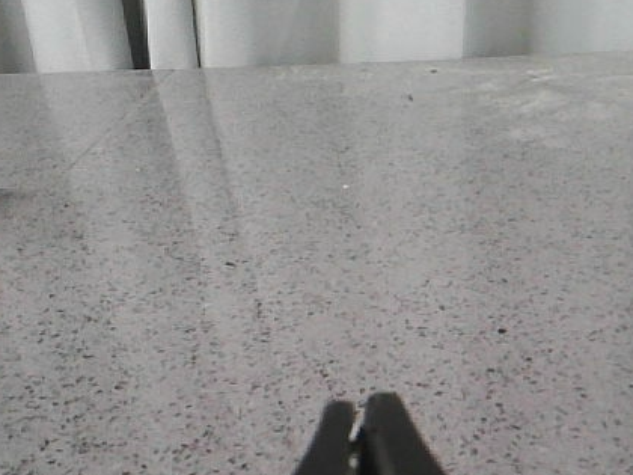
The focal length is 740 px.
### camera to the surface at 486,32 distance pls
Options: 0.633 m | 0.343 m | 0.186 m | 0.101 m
0.633 m

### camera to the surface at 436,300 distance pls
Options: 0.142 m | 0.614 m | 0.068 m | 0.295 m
0.295 m

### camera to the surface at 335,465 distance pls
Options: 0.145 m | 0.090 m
0.090 m

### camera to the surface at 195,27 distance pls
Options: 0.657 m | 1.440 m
0.657 m

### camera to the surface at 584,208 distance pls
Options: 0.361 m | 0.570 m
0.361 m

